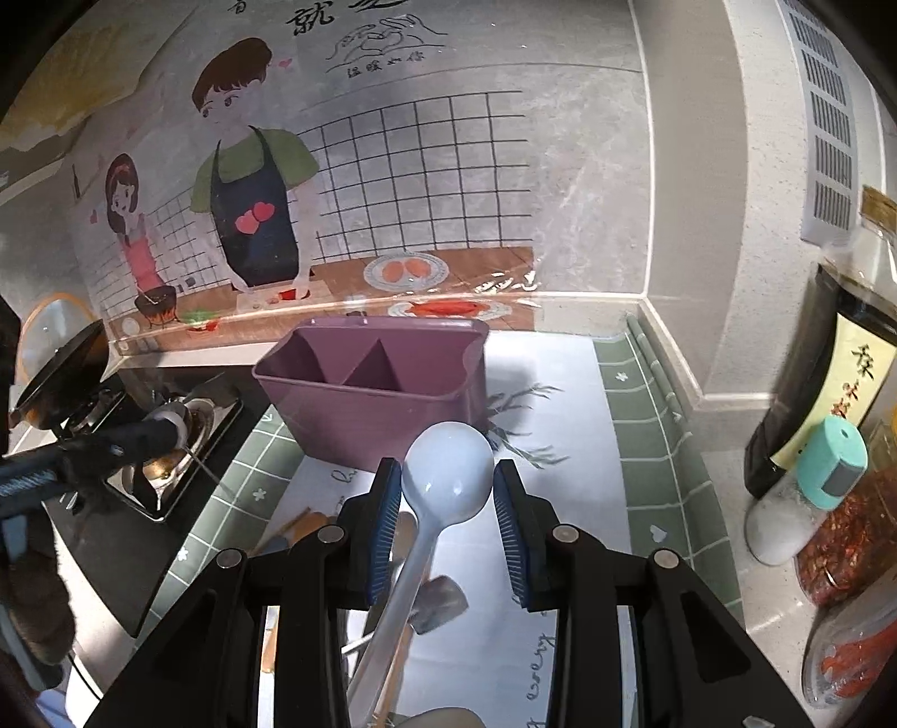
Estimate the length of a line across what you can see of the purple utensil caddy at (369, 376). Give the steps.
Physical size ≈ 13.5 cm
Opposite edges: (368, 470), (371, 317)
Size in pixels = sqrt((371 - 368)^2 + (470 - 317)^2) = 153 px
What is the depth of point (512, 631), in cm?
17.5
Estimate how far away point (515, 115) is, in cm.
28.8
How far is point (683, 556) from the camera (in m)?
0.18
